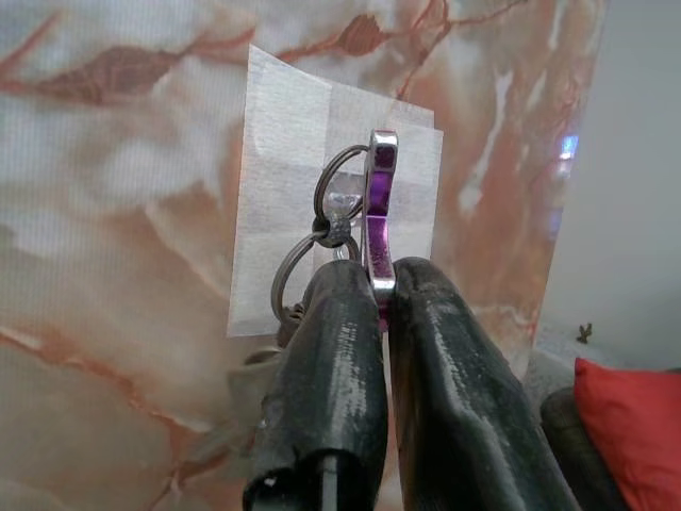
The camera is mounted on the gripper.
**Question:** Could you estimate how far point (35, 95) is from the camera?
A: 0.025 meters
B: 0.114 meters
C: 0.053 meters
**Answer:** B

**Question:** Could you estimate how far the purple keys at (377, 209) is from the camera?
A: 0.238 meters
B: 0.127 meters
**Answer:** B

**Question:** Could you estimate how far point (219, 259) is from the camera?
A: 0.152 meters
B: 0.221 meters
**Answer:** A

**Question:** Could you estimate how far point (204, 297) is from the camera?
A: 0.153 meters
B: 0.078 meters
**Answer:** A

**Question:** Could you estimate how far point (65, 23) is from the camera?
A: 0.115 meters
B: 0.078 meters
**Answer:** A

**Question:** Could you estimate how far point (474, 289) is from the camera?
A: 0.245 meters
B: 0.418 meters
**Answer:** A

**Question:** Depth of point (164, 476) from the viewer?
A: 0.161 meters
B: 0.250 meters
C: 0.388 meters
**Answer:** A

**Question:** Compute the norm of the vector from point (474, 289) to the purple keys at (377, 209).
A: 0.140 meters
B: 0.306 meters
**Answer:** A

